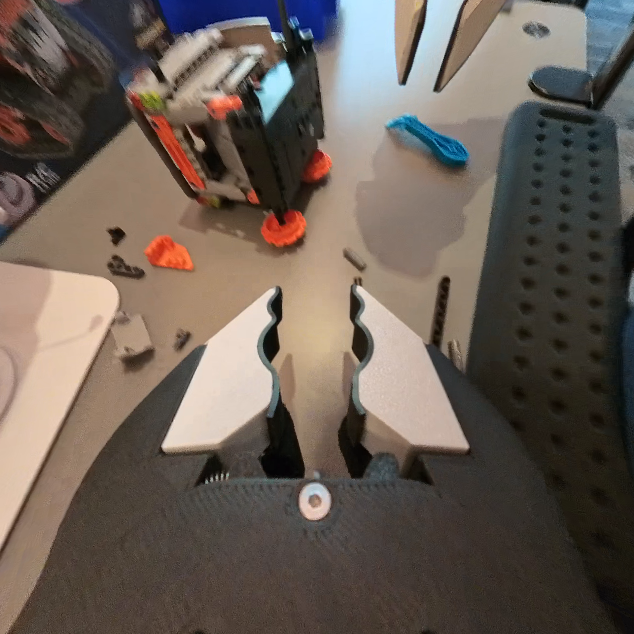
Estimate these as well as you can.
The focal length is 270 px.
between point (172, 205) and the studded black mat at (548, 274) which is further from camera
point (172, 205)
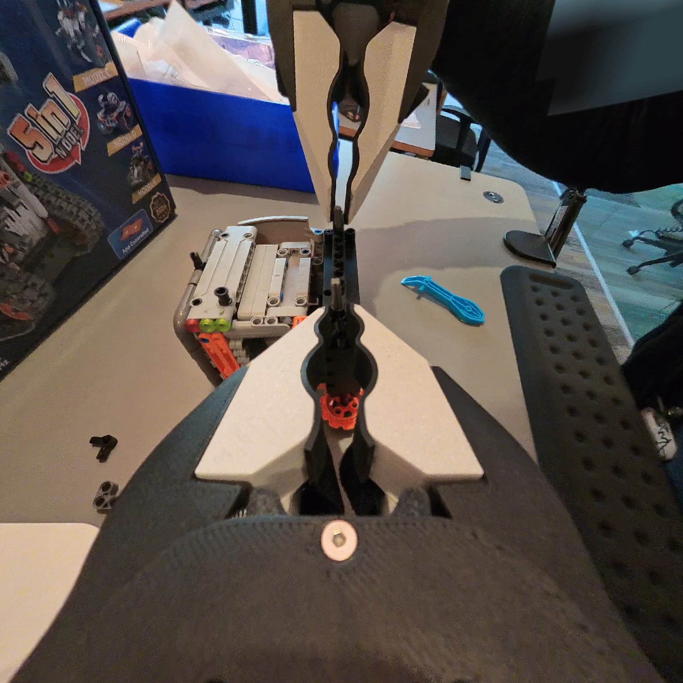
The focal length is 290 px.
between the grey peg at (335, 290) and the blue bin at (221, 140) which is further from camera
the blue bin
